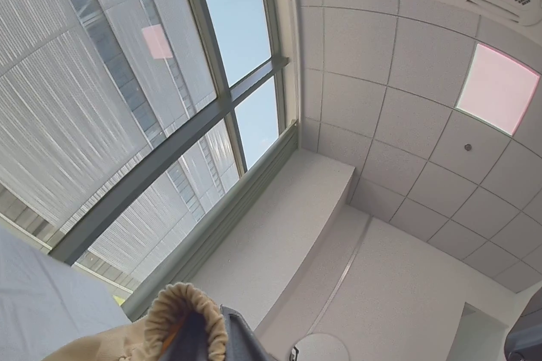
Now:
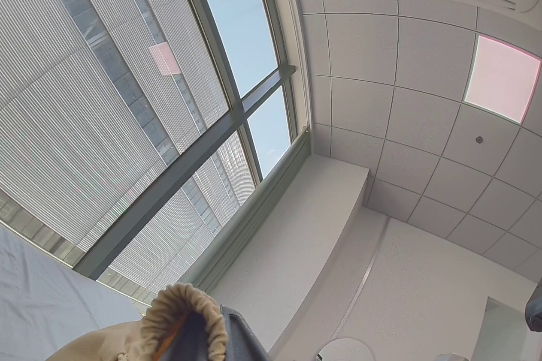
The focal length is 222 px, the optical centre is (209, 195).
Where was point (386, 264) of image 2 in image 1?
[365, 263]
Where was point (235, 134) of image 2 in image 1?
[222, 122]
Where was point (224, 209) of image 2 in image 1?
[209, 197]
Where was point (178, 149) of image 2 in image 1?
[166, 134]
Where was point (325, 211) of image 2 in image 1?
[308, 206]
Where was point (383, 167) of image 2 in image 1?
[369, 167]
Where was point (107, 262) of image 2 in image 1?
[85, 244]
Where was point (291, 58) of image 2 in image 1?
[285, 50]
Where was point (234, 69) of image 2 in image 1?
[224, 57]
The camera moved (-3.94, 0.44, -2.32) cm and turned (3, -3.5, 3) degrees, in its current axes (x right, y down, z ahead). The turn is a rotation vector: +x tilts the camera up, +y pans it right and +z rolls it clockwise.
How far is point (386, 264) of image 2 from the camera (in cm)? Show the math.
Same point in image 1: (365, 263)
Lens distortion: too large to triangulate
Estimated depth ≈ 223.6 cm
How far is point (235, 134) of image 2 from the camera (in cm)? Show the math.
Same point in image 1: (222, 122)
Lens distortion: small
Without the rotation = (222, 122) rotated by (-3, 3.5, -3) degrees = (232, 133)
Shift in x = 232 - 235 = -3 px, too small to triangulate
Estimated depth ≈ 187.8 cm
